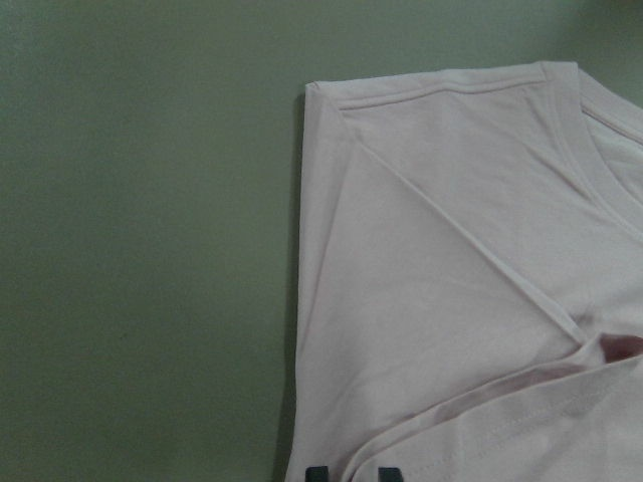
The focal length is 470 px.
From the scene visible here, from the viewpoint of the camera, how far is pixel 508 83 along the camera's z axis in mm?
250

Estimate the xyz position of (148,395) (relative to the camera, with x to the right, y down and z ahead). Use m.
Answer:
(-0.063, 0.055, 0.170)

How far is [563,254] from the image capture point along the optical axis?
224 millimetres

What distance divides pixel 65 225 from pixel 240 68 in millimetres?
105

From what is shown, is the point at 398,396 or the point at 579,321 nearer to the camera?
the point at 398,396

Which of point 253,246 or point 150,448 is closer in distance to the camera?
point 150,448

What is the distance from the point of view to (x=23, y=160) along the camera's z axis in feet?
0.61

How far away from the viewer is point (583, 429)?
0.650 feet

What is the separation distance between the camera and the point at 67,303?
17.4cm

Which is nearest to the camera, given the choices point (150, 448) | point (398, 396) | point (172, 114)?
point (150, 448)

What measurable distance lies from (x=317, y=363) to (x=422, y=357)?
4.4 centimetres

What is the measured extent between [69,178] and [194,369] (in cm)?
9.2

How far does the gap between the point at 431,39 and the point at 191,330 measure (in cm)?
19.3

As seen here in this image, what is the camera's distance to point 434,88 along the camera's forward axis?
239 millimetres

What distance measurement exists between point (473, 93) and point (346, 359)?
0.15m

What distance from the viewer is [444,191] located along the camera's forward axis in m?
0.22

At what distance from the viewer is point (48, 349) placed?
168mm

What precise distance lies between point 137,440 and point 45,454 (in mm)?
29

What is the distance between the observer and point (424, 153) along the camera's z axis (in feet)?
0.74

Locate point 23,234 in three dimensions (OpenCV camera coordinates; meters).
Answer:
(-0.114, -0.004, 0.179)

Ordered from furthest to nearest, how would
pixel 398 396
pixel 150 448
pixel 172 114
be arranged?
pixel 172 114 > pixel 398 396 > pixel 150 448

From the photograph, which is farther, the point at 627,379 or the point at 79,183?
the point at 627,379

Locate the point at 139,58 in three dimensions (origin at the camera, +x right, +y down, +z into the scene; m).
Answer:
(-0.083, -0.084, 0.212)
